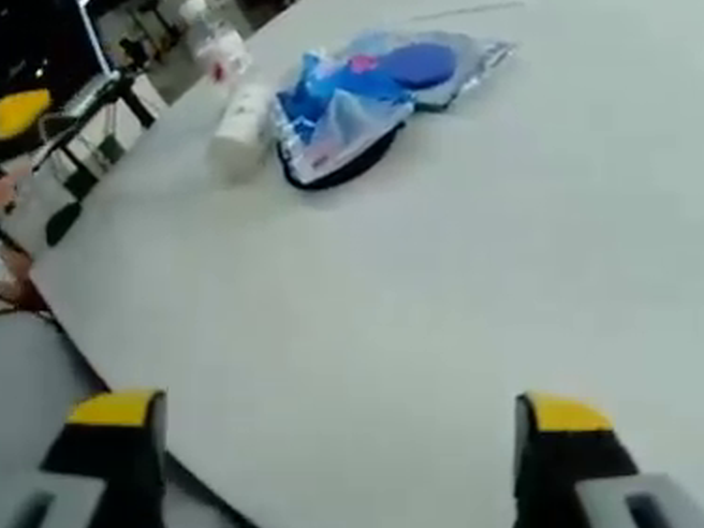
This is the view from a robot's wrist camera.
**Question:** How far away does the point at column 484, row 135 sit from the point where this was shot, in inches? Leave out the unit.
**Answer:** 10.3

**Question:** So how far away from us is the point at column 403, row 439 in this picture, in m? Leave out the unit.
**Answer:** 0.161

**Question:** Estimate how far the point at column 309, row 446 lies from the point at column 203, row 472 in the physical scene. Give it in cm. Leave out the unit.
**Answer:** 6.8

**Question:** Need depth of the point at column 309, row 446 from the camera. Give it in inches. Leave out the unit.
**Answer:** 6.9

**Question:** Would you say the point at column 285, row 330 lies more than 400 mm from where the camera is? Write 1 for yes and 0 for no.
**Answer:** 0

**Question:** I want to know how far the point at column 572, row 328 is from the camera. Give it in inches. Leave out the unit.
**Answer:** 6.2

